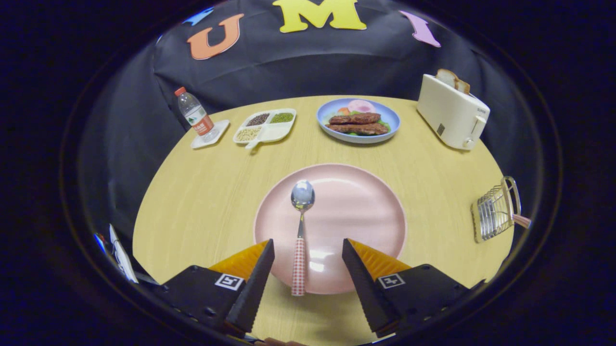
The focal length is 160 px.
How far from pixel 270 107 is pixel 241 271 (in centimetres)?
54.8

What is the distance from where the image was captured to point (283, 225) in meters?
0.21

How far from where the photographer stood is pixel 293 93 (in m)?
0.58

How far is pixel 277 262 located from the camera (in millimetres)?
169

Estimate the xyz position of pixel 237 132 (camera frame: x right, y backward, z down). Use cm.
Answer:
(-20.4, -37.3, -13.8)

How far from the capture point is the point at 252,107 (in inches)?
20.33

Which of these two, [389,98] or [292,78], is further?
[292,78]

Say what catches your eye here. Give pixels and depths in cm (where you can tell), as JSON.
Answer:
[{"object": "pink plate", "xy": [365, 211], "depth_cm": 20.9}, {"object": "pink handle", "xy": [522, 221]}, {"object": "wire holder", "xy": [495, 211]}]

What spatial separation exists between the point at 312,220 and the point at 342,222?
0.04 metres

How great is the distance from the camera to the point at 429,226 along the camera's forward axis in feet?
0.59

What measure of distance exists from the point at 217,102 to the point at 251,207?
0.71 m

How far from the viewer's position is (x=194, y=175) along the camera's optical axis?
0.31m

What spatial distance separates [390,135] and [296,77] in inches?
19.13

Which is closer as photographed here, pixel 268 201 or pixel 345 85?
pixel 268 201

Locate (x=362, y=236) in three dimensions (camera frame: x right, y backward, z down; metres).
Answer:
(0.067, -0.186, 0.093)

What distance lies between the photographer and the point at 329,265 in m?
0.16

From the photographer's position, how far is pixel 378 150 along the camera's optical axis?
0.980 ft

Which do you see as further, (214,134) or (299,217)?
(214,134)
